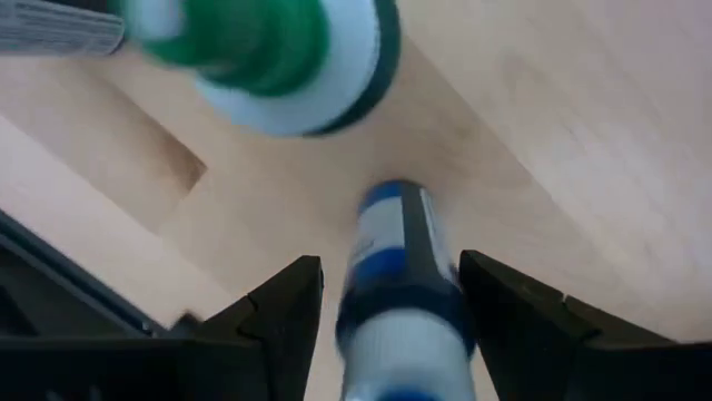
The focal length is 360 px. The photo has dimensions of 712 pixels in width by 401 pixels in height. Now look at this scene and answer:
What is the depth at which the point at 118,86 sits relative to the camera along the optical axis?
0.155 metres

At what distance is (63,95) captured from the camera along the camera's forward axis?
15.9cm

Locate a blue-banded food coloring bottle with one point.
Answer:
[397, 267]

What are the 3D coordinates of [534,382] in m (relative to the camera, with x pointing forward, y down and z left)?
(0.069, 0.035, -0.034)

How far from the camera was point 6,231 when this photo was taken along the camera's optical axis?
0.190m

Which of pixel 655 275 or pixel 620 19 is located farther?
pixel 655 275

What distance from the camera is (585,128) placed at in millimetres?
137

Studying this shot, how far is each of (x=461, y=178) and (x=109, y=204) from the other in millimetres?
169

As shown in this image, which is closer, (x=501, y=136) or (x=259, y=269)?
(x=501, y=136)

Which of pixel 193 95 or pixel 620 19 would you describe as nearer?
pixel 620 19

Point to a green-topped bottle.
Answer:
(292, 56)

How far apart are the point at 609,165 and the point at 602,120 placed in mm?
18

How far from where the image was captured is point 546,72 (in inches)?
5.22

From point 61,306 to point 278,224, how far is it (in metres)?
0.147

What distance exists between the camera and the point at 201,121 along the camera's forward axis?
156 mm

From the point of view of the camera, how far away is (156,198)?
0.564ft

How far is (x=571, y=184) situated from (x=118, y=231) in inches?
8.38

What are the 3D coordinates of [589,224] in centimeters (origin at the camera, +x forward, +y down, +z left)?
(14.9, 1.0, -9.7)

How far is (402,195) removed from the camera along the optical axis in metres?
0.142
